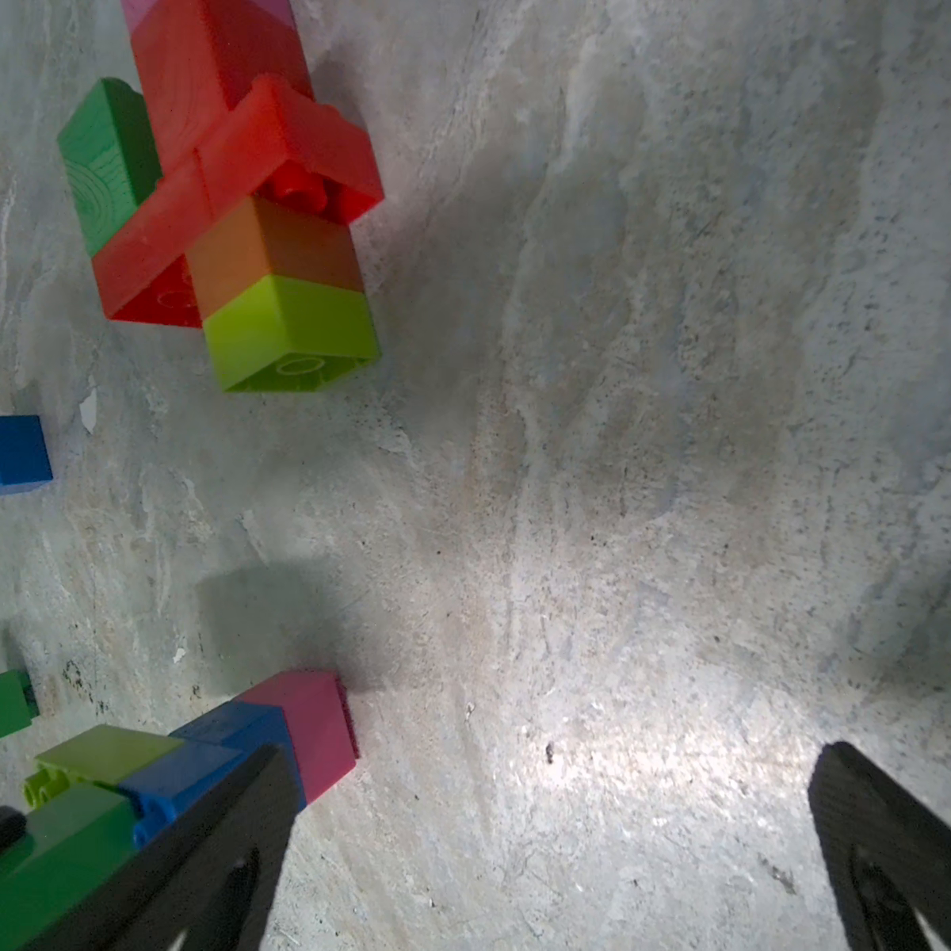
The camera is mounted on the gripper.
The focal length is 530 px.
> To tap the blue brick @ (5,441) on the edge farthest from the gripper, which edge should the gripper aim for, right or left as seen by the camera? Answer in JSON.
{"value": "left"}
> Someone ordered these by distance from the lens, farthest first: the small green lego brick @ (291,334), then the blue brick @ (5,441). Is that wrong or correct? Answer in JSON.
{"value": "wrong"}
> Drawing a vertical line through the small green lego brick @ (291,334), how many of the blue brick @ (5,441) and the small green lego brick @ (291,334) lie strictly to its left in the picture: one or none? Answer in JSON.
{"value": "one"}
